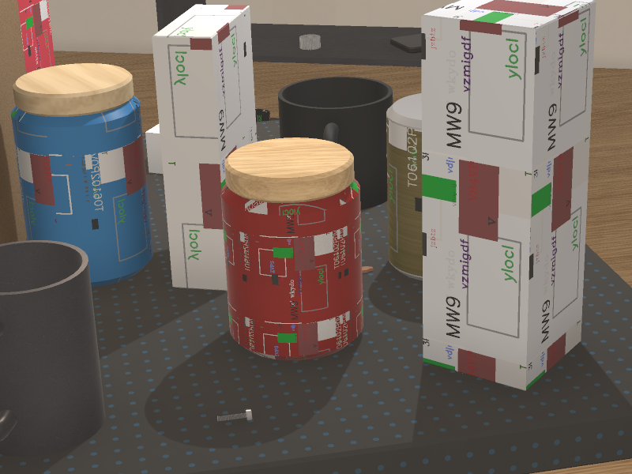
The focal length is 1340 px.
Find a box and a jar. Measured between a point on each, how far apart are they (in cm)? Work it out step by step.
Box: pixel (202, 130), depth: about 83.5 cm
Jar: pixel (84, 165), depth: about 85.1 cm
Gap in the image plane: about 7.9 cm
Depth gap = 85.1 - 83.5 = 1.6 cm
Total distance = sqrt(gap in the image plane^2 + depth gap^2) = sqrt(7.9^2 + 1.6^2) = 8.1 cm
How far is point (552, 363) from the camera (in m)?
0.762
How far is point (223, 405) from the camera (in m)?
0.736
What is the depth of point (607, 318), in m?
0.818
